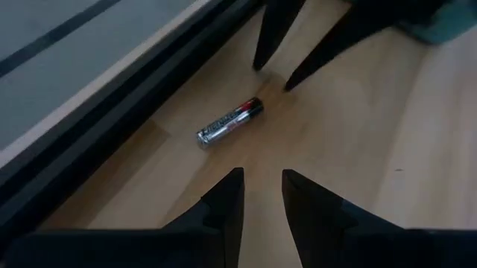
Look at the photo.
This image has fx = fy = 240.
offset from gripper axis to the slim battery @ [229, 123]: Left 1.6 cm, then up 1.7 cm.
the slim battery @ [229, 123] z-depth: 13.3 cm.
